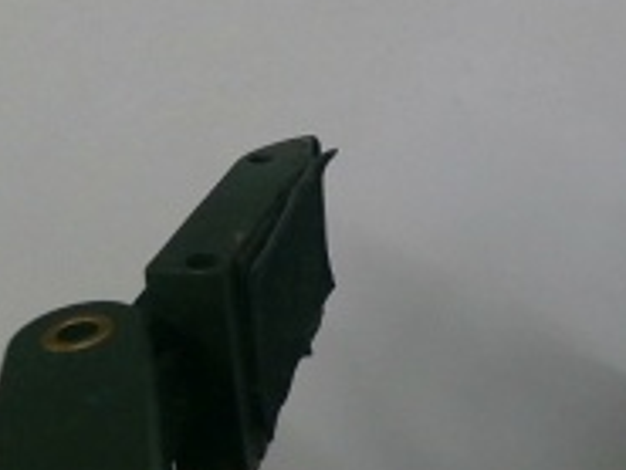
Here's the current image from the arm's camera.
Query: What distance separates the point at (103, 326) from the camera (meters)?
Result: ~0.073 meters
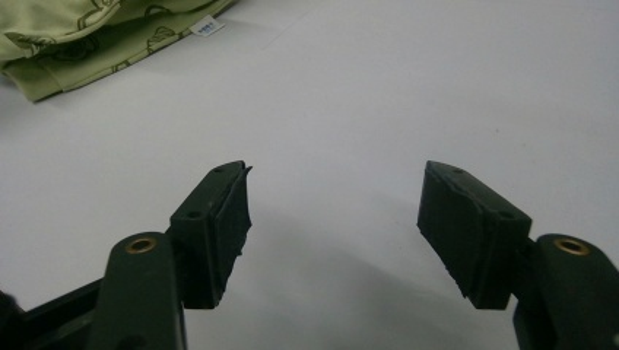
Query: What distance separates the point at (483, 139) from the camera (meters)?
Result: ~0.166 meters
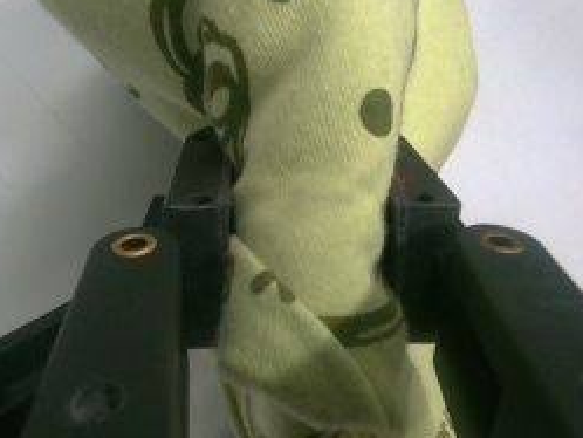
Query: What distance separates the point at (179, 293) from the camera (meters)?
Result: ~0.069 meters
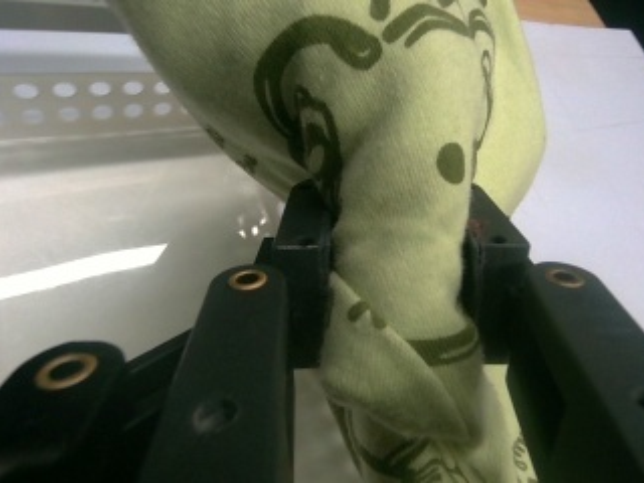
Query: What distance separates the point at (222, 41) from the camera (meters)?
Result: ~0.087 meters
